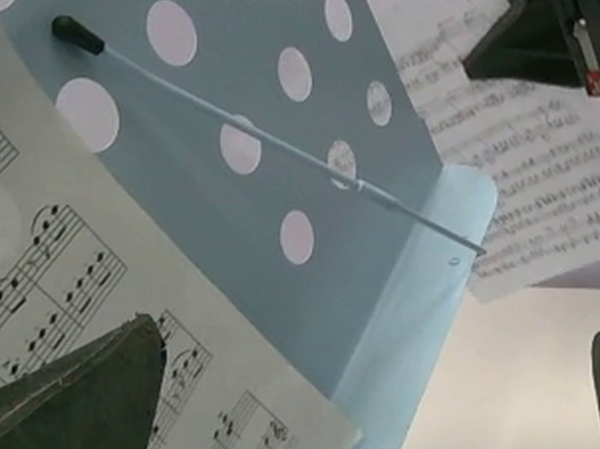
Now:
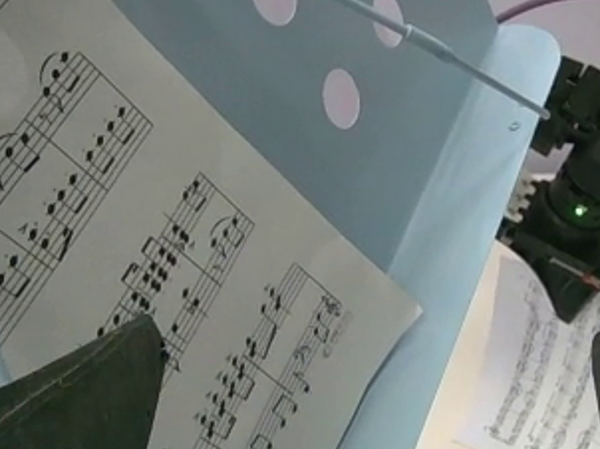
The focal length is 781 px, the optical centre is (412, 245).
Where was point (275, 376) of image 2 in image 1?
out of view
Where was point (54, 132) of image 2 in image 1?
[40, 276]
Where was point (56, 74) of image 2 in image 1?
[46, 225]
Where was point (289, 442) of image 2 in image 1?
out of view
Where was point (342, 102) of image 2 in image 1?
[298, 240]
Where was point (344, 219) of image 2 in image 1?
[294, 348]
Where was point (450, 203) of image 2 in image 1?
[392, 332]
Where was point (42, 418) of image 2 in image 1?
on the gripper
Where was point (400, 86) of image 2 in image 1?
[350, 224]
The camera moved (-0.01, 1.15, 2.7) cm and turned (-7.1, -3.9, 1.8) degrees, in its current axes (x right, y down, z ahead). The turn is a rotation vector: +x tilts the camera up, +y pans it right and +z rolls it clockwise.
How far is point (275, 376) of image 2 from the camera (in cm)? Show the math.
In image 1: out of view, so can't triangulate
Estimated depth ≈ 22.7 cm
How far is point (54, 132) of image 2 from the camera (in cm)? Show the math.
In image 1: (40, 276)
Lens distortion: small
With the camera's turn undone = (40, 276) rotated by (7.1, 3.9, -1.8) degrees = (102, 190)
Parallax in y = 190 − 132 = 58 px
Pixels from centre = 190 − 245 = -55 px
Depth = (focal length × move down − pixels from centre × move ahead) ÷ parallax = (781 × 1.15 − (-55) × 2.7) ÷ 58 = (898.15 − (-148.5)) ÷ 58 = 1046.65 ÷ 58 = 18.0 cm
